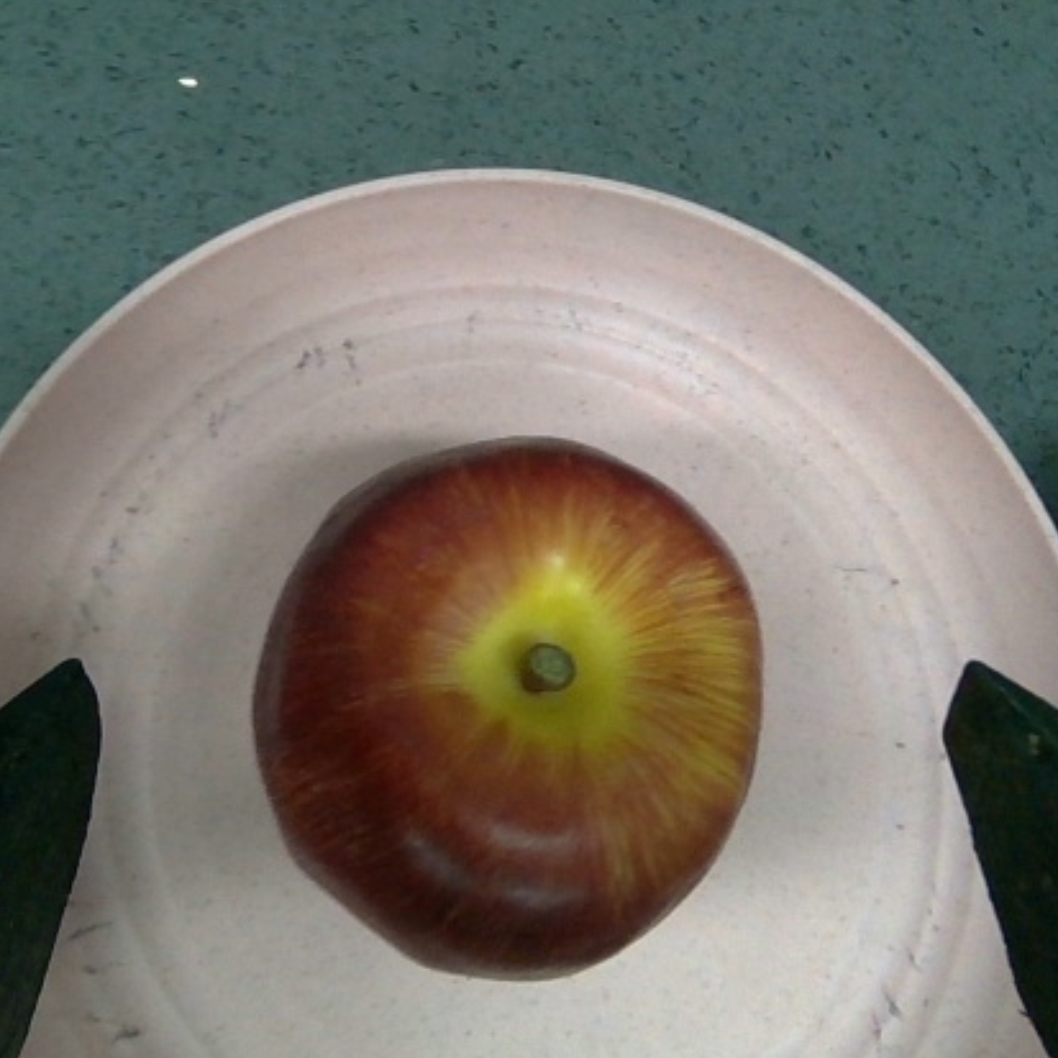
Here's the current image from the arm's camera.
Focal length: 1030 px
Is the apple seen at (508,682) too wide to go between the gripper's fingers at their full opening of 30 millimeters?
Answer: yes
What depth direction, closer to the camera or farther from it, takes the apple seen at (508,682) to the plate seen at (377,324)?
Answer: farther
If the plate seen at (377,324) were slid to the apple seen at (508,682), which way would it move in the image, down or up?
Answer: down
